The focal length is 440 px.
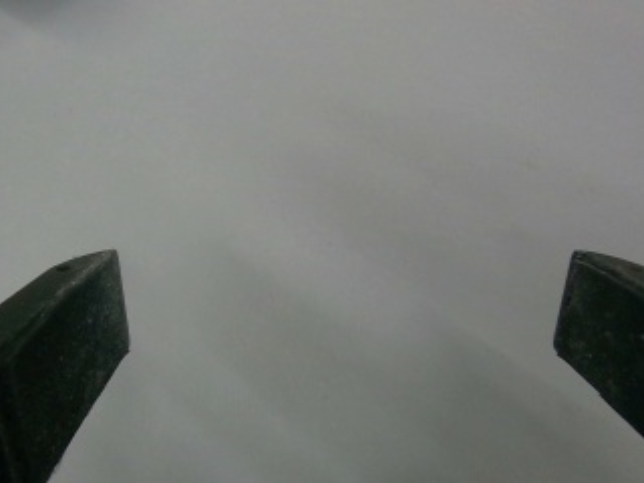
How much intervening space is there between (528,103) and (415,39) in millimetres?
51

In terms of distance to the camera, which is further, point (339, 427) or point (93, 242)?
point (93, 242)

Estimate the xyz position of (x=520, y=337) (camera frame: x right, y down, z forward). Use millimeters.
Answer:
(54, 26, 120)

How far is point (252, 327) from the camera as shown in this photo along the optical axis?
12.3cm

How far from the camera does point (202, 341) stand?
121 millimetres

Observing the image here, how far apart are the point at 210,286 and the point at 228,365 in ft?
0.08

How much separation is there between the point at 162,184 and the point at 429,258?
9.0 cm

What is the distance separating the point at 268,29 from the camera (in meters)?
0.18

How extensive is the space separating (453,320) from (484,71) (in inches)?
3.91

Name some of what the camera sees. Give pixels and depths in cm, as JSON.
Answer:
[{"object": "white sheet", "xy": [333, 151], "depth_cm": 15.0}]

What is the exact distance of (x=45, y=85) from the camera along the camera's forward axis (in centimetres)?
16.9

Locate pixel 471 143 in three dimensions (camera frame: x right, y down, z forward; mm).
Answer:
(51, -33, 150)

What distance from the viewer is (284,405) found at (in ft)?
0.37

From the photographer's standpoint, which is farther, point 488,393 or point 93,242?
point 93,242

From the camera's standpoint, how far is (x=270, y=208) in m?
0.14

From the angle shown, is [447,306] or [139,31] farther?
[139,31]

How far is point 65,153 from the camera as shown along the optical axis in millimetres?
153

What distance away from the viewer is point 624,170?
144 mm
